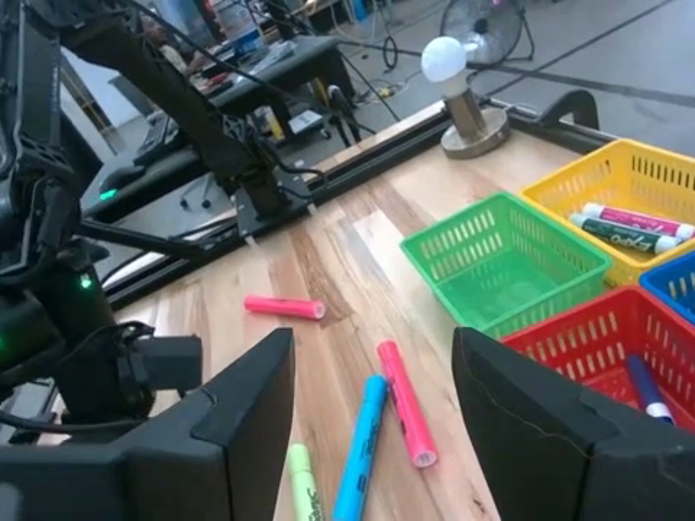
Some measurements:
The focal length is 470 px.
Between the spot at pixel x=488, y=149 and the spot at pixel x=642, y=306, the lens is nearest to the spot at pixel x=642, y=306.
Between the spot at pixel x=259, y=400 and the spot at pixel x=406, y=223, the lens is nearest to the spot at pixel x=259, y=400.
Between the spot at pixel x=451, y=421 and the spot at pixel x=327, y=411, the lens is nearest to the spot at pixel x=451, y=421.
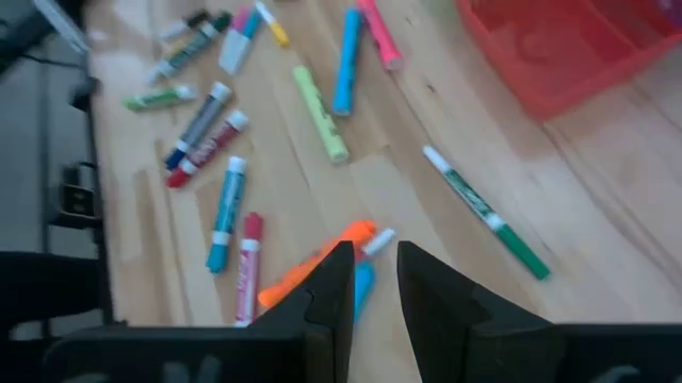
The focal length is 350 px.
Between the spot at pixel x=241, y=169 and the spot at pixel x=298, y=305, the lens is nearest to the spot at pixel x=298, y=305.
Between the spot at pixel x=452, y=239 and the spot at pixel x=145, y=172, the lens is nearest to the spot at pixel x=452, y=239.
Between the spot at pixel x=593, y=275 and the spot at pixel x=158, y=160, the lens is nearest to the spot at pixel x=593, y=275.
